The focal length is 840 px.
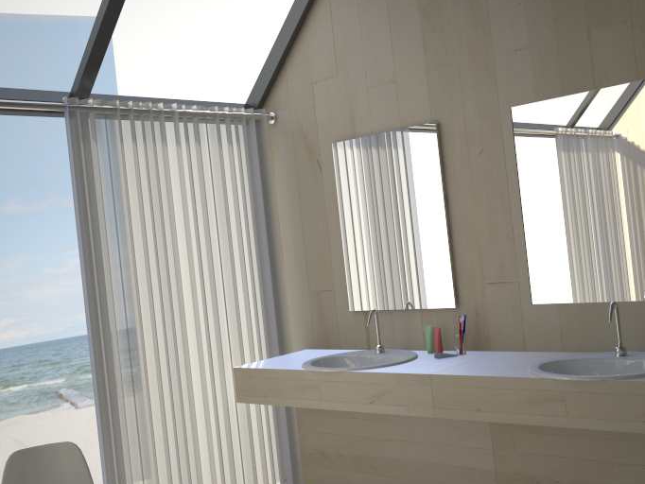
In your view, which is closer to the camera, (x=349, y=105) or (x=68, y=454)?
(x=68, y=454)

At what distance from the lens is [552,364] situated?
327cm

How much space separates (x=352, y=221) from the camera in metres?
4.25

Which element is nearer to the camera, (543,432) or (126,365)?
(543,432)

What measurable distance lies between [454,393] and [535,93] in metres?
1.31

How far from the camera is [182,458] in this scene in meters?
4.03

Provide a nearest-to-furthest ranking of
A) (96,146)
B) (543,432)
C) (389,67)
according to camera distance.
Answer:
(543,432) → (96,146) → (389,67)

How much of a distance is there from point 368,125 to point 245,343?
4.24 feet

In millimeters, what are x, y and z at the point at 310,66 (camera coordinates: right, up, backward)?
(-61, 924, -4404)

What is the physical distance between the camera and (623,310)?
334cm

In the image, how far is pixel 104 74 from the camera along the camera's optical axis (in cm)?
1427

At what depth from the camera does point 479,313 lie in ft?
12.5

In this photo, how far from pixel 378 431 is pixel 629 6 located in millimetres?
2239

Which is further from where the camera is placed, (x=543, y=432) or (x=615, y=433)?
(x=543, y=432)

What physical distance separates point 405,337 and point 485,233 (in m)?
0.70

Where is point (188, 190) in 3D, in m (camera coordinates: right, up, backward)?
(-0.66, 0.26, -4.17)

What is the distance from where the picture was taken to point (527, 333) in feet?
12.0

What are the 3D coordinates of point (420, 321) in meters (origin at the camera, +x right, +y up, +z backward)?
(0.47, -0.39, -4.04)

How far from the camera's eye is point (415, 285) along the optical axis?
13.2ft

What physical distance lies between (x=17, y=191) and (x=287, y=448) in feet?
34.0

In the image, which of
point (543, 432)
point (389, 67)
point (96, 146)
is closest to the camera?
point (543, 432)

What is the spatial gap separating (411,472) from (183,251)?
1529 mm

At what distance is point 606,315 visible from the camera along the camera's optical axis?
3392mm
